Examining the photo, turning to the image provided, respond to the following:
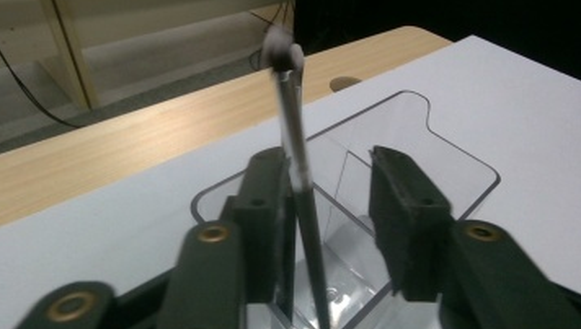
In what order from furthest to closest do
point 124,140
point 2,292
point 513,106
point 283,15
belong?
point 283,15
point 513,106
point 124,140
point 2,292

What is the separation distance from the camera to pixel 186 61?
1666 mm

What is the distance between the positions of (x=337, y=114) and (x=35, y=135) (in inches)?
50.42

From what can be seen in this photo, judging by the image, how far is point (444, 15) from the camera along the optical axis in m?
1.052

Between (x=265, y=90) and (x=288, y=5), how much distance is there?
5.436ft

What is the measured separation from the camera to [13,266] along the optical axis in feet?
0.634

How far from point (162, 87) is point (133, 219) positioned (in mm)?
1401

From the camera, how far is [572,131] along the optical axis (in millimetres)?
353

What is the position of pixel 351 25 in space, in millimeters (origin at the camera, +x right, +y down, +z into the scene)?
(247, -566, 1415)

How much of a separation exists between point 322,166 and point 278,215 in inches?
3.23

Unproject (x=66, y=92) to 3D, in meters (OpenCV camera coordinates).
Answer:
(-0.873, -0.283, 1.370)

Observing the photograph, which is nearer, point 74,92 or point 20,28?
point 20,28

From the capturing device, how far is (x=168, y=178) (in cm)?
25.1

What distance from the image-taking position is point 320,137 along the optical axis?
14.6 centimetres

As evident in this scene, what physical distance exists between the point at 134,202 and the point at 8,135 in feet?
4.267

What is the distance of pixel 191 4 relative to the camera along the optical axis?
4.506 ft

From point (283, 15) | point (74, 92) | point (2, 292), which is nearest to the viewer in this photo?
point (2, 292)

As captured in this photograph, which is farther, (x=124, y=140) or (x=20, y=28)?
(x=20, y=28)

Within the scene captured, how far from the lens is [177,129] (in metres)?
0.325

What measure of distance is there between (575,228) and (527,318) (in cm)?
27.6

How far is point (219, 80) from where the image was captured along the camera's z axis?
62.36 inches

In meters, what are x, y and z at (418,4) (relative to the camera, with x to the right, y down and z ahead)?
(0.411, -0.517, 1.114)

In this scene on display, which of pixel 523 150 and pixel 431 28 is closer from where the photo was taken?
pixel 523 150
